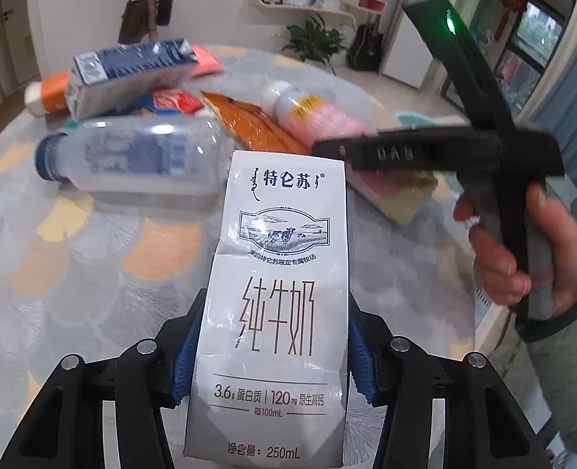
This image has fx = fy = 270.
I'd like to know the distance between the spot at 225,431 and the spot at 81,167. No need to be exact. Answer in a sentence. -> Taking depth into account, the spot at 225,431 and the spot at 81,167 are 18 cm apart.
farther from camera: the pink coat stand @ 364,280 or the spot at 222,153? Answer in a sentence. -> I don't see a pink coat stand.
Which is nearest the camera out of the spot at 254,131 and the spot at 288,17? Answer in a sentence. -> From the camera's viewpoint, the closer of the spot at 254,131 and the spot at 288,17 is the spot at 254,131.
Locate the white milk carton with one point. -> 280,287
